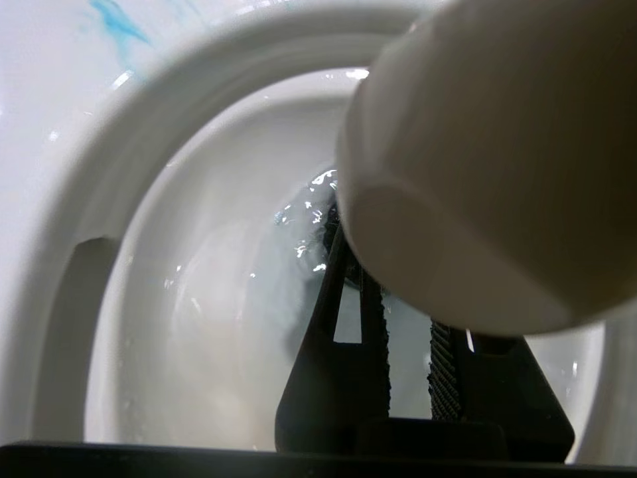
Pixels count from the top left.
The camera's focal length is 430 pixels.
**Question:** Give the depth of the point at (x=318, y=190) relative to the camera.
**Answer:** 33.1cm

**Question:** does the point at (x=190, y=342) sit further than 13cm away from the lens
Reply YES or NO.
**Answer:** YES

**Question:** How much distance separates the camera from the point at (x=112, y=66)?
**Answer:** 18.8cm

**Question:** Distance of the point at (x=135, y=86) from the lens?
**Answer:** 18.9cm

